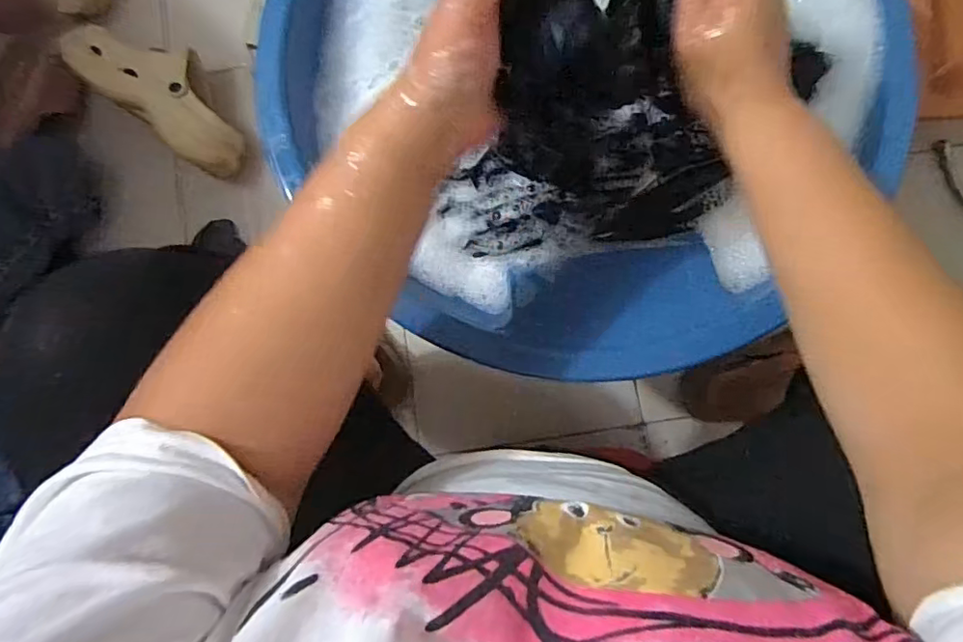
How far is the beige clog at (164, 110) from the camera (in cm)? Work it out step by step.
Opposite edges: (60, 34), (241, 173)
True size: about 30.6 cm
Size in pixels = sqrt((241 - 60)^2 + (173 - 34)^2) = 228 px
Focal length: about 570 px
Depth = focal length * true size / size in pixels = 570 * 30.6 / 228 = 76.5 cm
